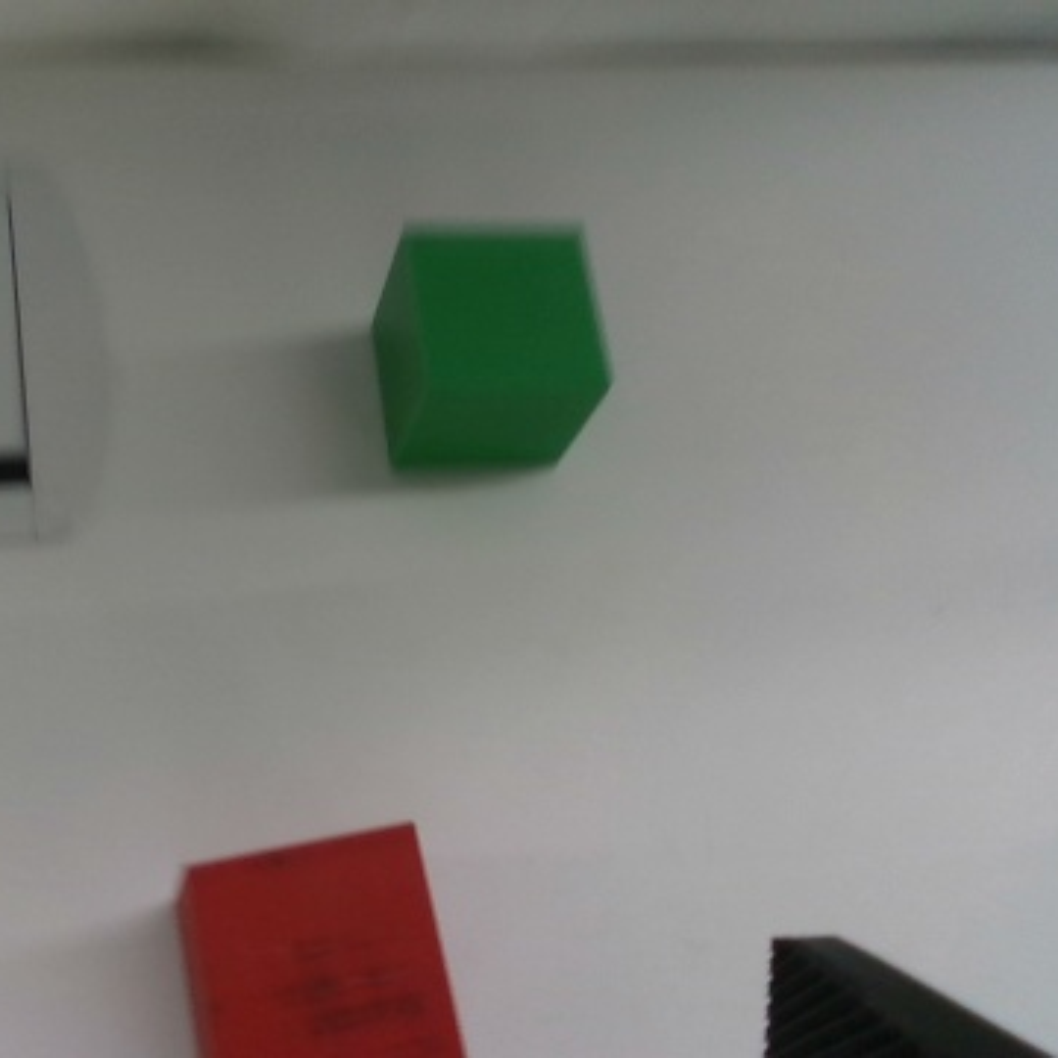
Input: Which object lies further away from the lens, the green cube located at (x=486, y=327) or the red cube located at (x=310, y=921)?
Output: the green cube
Input: For a two-finger grasp, how wide is the green cube located at (x=486, y=327), in centimetres? A rough figure will do. Write numbers in words.
Output: seven centimetres
